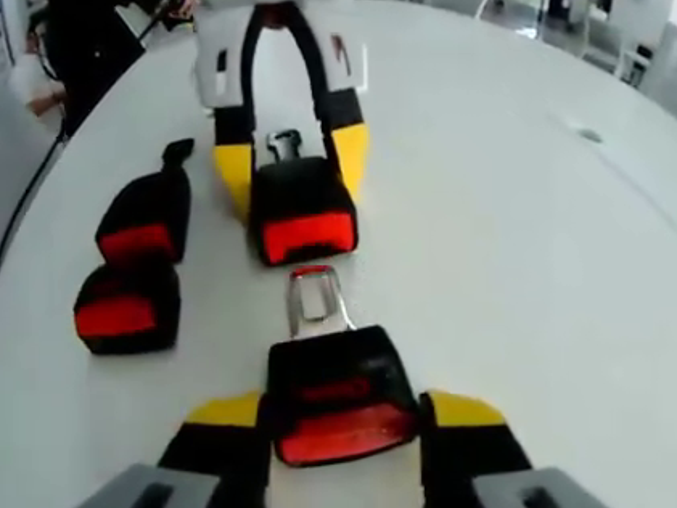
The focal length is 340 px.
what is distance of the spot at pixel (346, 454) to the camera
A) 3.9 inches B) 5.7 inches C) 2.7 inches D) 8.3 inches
A)
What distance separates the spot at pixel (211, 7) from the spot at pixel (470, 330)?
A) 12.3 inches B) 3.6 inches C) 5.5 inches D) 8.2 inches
D)
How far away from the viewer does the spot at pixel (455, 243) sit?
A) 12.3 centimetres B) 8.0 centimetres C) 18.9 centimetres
C)
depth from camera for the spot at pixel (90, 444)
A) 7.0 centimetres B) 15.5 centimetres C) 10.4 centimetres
C)
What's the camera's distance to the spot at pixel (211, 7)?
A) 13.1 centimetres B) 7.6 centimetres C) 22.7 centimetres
A)
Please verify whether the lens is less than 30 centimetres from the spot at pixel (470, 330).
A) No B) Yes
B)
